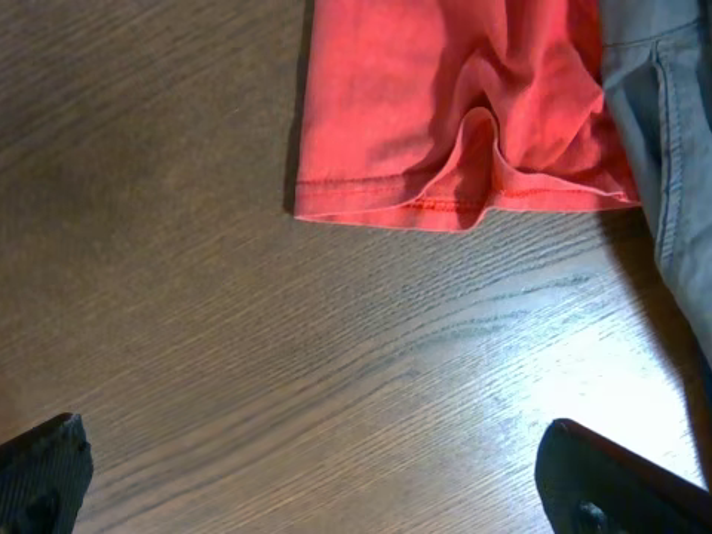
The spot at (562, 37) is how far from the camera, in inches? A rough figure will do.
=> 8 in
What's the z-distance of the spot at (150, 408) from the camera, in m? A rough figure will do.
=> 0.22 m
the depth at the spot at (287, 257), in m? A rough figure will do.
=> 0.22 m
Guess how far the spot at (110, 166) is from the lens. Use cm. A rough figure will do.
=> 21 cm
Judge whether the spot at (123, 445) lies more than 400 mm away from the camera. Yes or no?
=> no
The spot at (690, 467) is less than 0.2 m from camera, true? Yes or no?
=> no
